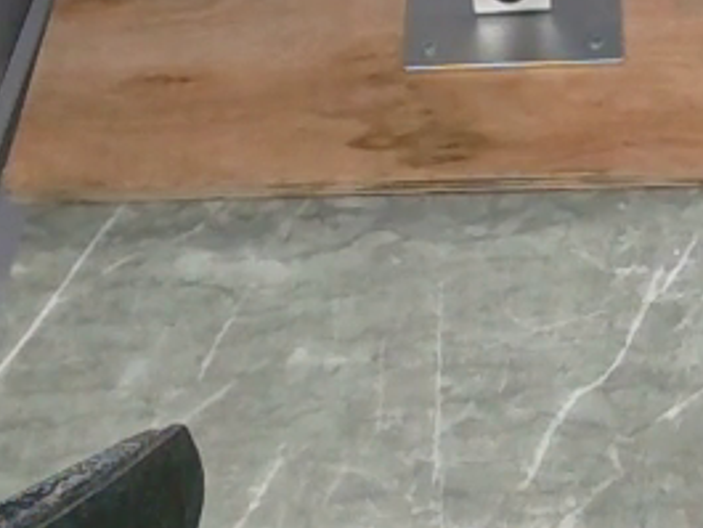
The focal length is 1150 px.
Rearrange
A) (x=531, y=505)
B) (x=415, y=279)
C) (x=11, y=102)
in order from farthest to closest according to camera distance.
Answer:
(x=11, y=102), (x=415, y=279), (x=531, y=505)

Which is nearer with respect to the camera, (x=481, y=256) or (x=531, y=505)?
(x=531, y=505)

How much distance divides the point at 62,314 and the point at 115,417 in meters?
0.057

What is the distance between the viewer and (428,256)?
19.14 inches

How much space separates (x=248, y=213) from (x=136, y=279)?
5.4 cm

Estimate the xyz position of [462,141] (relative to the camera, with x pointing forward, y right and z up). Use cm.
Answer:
(50.2, 5.0, 5.3)

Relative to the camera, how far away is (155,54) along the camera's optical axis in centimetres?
55.9

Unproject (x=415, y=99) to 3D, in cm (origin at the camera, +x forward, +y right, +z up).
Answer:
(51.8, 3.0, 7.3)

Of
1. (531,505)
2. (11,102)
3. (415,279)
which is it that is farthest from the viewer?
(11,102)

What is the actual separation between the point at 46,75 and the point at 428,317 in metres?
0.220

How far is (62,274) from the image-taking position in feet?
1.691

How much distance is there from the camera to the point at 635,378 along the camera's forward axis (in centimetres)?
43.6

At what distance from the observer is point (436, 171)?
0.495 m

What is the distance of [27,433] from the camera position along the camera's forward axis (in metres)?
0.476

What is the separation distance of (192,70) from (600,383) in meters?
0.242

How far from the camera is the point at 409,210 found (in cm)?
50.1

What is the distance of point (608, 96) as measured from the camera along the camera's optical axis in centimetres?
50.1

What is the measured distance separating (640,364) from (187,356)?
18.3cm

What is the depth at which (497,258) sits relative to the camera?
479mm

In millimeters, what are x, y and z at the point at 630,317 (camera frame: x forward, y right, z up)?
(452, 113, -21)

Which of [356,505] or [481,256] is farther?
[481,256]

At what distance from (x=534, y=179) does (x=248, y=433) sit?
0.159 meters

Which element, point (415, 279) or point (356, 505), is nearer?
point (356, 505)
